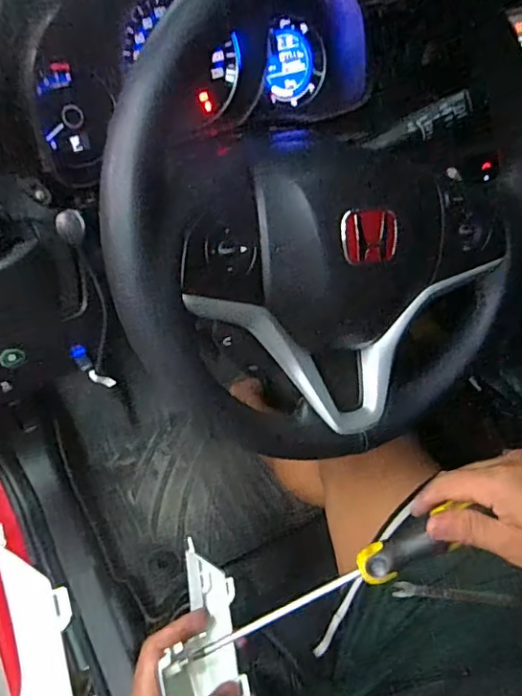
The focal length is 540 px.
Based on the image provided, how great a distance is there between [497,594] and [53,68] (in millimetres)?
644

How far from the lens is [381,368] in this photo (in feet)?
1.547

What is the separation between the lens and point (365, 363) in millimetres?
475

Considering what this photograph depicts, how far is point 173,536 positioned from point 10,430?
0.320 meters

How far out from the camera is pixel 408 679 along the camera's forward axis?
0.443 m

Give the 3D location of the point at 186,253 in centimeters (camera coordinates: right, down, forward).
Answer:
(-4.6, -5.9, 35.3)

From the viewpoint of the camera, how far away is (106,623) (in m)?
0.783

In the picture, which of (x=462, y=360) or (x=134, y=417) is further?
(x=134, y=417)

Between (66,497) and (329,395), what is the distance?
626 mm

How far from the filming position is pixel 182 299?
1.186 feet

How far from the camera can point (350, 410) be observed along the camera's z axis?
1.523ft

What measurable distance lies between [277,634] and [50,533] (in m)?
0.456

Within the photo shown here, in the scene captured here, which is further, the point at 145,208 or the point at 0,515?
the point at 0,515

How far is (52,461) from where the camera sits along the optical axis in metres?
0.925

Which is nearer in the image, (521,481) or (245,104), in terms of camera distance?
(521,481)

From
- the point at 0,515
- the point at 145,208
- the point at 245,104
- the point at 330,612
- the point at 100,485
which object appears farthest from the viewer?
the point at 100,485

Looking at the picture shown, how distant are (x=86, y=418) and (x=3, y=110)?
657 millimetres

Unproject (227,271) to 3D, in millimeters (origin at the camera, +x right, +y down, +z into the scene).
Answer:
(-22, -52, 379)

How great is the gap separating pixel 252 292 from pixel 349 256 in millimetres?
76

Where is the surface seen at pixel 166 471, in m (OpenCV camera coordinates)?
(-0.181, 0.242, 1.052)

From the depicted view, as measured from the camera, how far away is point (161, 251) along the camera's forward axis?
342 mm

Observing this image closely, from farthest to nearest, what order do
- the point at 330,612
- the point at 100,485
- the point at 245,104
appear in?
the point at 100,485
the point at 245,104
the point at 330,612

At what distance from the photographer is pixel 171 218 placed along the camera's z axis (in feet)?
1.125
